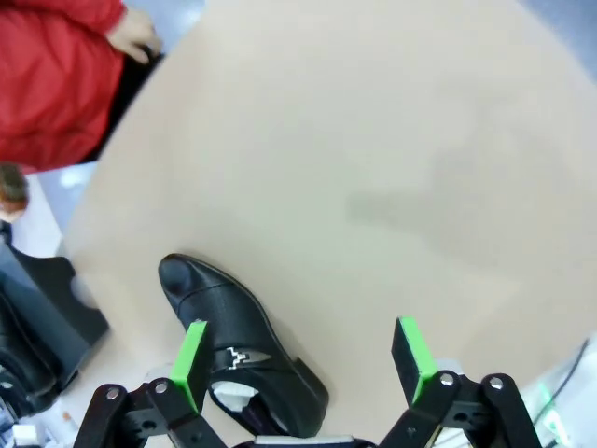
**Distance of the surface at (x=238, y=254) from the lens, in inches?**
15.4 inches, roughly.

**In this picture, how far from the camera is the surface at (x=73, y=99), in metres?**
I'd estimate 0.485 metres.

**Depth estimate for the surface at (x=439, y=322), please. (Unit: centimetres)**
I'd say 32.1 centimetres.

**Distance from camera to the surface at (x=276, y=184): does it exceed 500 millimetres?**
No

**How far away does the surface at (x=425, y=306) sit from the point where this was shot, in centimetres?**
It's roughly 32.4 centimetres from the lens.

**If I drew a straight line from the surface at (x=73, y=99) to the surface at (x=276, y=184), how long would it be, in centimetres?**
Close to 44.7 centimetres.

